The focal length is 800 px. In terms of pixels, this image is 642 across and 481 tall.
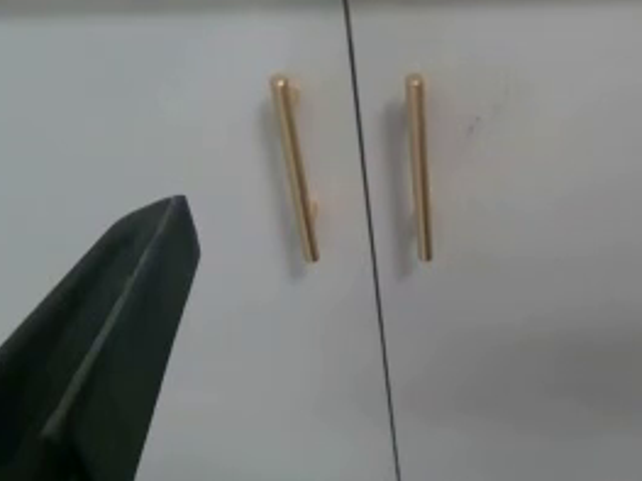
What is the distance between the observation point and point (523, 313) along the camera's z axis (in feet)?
1.974

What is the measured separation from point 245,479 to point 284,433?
0.093 metres

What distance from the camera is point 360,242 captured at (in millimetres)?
563

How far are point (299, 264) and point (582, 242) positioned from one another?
0.204 meters

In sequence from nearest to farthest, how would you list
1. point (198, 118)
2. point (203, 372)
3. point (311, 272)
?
point (198, 118) < point (311, 272) < point (203, 372)

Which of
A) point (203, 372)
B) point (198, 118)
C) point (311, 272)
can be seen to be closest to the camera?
point (198, 118)

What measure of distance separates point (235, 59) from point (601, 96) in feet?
0.708

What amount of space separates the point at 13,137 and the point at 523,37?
31.9 centimetres

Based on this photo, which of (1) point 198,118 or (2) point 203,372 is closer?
(1) point 198,118

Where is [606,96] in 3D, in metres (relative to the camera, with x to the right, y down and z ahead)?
(0.171, -0.087, 0.458)

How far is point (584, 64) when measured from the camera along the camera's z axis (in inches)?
17.47

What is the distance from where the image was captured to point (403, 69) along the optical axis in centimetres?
45.9

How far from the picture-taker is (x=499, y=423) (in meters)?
0.706

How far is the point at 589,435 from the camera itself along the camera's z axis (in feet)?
2.334

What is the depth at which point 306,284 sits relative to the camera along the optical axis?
59.8 centimetres

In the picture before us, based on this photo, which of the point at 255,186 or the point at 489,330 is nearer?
the point at 255,186

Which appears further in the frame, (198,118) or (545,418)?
(545,418)

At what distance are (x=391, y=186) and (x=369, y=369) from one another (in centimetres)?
20.1

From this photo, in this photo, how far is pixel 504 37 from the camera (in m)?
0.437

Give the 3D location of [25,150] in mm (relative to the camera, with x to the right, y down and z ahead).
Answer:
(-183, -57, 531)

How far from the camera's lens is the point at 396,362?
2.146ft

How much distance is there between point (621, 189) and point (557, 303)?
0.392 ft

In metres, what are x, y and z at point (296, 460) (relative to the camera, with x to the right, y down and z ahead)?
(-0.022, 0.209, 0.768)
